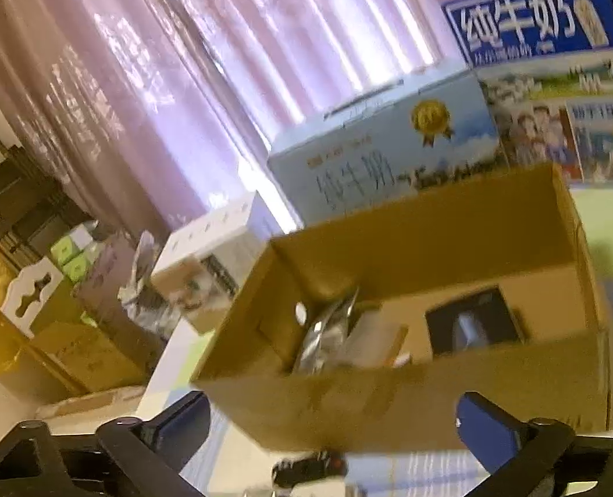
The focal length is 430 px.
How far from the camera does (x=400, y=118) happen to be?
476mm

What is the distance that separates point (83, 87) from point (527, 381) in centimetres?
176.0

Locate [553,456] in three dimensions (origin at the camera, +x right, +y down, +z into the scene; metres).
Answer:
(0.048, 0.039, 0.067)

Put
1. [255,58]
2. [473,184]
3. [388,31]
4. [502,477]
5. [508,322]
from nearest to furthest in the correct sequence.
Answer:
[502,477] → [508,322] → [473,184] → [388,31] → [255,58]

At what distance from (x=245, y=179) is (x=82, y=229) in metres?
0.627

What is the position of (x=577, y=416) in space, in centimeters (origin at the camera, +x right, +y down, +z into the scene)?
(18.7, 11.3, 24.1)

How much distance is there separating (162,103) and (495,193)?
139.8cm

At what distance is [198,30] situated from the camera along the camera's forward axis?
129.7cm

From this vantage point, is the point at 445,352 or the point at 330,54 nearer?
the point at 445,352

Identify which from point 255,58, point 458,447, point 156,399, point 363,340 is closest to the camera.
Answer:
point 458,447

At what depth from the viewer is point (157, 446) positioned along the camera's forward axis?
0.088 metres

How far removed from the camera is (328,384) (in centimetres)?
29.1

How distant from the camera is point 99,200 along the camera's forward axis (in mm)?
1794

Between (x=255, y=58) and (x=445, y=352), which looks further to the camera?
(x=255, y=58)

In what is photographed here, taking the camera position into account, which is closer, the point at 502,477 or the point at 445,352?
the point at 502,477

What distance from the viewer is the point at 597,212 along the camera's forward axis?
438 mm

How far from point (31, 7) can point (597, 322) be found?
1961mm

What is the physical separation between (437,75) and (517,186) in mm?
183

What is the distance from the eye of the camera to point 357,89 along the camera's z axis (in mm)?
1378

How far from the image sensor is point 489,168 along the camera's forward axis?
498 millimetres

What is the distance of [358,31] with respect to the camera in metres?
1.258

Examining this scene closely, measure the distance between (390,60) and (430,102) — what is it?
0.946m

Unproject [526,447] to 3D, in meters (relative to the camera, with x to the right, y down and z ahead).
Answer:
(0.044, 0.039, 0.072)
